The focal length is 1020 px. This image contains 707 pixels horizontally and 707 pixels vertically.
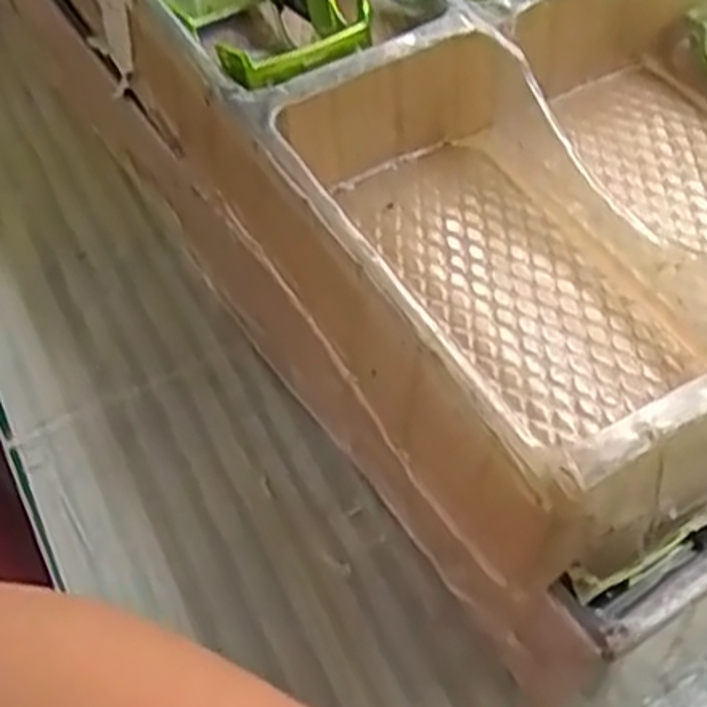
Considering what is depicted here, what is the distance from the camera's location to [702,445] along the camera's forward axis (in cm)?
23.8

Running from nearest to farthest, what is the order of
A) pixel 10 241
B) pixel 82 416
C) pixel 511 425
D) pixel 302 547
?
pixel 511 425
pixel 302 547
pixel 82 416
pixel 10 241

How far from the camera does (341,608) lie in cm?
31.7

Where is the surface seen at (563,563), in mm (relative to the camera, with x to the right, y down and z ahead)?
(50, 50, 245)

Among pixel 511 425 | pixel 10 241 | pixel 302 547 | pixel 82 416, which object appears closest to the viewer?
pixel 511 425

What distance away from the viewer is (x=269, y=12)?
1.286 ft

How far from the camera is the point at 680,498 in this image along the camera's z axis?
246mm

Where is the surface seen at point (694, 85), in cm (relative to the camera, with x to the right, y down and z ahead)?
(12.3, -9.7, 36.5)

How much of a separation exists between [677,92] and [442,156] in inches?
3.58

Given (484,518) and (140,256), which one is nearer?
(484,518)

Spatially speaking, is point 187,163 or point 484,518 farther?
point 187,163

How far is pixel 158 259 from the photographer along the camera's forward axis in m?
0.392

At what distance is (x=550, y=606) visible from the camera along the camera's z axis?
0.258m

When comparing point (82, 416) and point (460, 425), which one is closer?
point (460, 425)

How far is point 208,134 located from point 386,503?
132 millimetres

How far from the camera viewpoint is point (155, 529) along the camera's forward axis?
33.7 cm

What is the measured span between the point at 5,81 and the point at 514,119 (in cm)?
25.5

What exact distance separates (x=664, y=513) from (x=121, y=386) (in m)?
0.203

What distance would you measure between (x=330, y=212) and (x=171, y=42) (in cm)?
10.7

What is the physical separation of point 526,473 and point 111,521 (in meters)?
0.166

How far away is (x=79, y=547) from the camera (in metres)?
0.333

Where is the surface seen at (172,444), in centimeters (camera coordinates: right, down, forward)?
(-6.3, 3.2, 35.6)

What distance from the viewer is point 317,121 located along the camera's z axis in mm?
316
